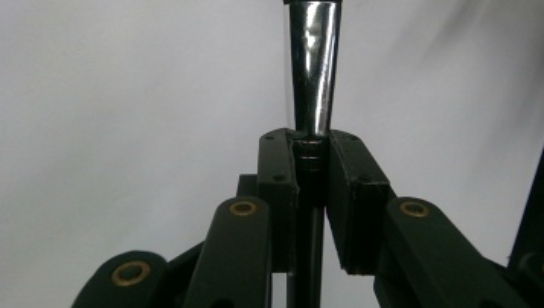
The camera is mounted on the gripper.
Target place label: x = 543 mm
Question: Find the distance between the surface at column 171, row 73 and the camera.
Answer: 18.1 centimeters

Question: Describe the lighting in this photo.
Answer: The lighting is soft and rather dim, with a greyish background.

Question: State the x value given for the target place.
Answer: 543 mm

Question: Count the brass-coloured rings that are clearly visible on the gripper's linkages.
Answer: Three brass-coloured rings are clearly visible.

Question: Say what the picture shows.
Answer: A black robotic gripper holds a slim dark-handled tool with a shiny metal section, possibly a brush, against a plain pale background.

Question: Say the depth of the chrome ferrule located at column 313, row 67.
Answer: 8.0 centimeters

